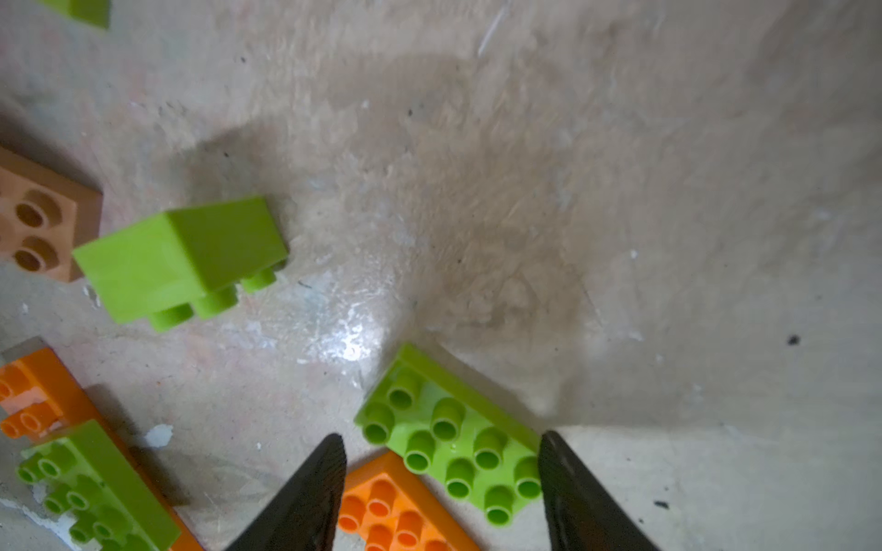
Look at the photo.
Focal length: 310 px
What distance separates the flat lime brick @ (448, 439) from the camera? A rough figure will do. About 9 cm
